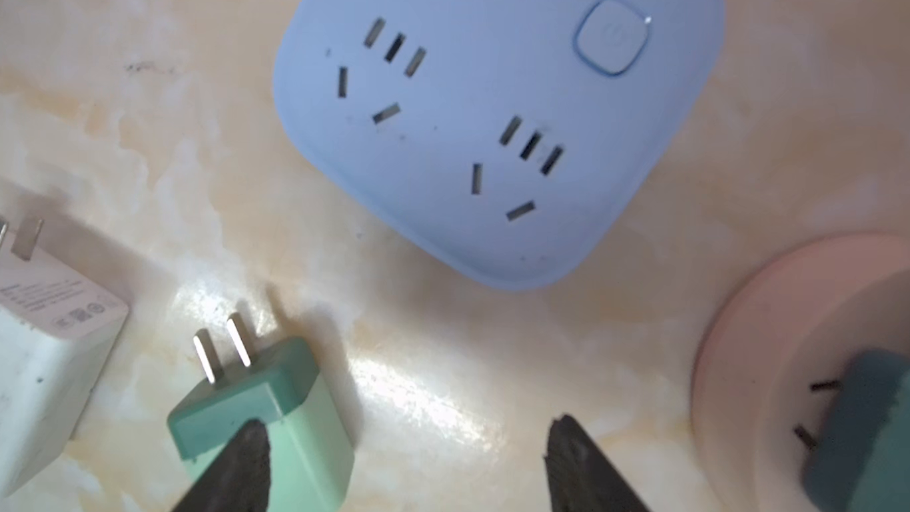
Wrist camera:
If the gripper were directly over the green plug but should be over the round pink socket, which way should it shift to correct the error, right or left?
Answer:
Right.
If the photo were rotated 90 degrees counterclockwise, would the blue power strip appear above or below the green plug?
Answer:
Above.
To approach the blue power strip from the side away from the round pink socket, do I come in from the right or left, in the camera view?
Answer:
Left.
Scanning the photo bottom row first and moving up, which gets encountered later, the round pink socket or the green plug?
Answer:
The round pink socket.
